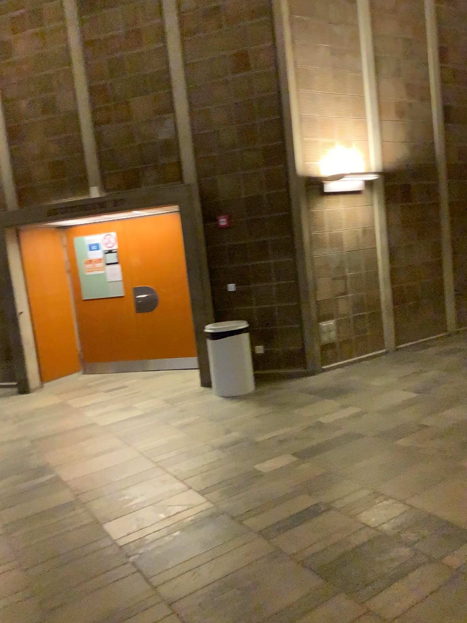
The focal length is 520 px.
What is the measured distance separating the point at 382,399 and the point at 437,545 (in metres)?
2.23

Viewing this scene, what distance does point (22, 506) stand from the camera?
3312mm

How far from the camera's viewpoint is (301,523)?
8.93ft

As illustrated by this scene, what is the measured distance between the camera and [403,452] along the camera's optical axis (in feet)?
11.2

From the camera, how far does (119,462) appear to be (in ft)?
12.6

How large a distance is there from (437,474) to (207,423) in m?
2.06

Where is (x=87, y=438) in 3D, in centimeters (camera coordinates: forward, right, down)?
(446, -125, 115)

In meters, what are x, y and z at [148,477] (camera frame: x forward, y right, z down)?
(3.52, -0.57, 1.17)

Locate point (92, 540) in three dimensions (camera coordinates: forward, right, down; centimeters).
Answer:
(280, -76, 127)

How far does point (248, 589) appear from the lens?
225 centimetres

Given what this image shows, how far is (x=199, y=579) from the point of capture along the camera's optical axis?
2.36 metres

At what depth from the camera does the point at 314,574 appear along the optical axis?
2299mm

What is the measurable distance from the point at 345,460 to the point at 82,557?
1.72 meters

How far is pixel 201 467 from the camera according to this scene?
3.58 metres

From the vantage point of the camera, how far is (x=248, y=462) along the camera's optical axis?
3.57 metres
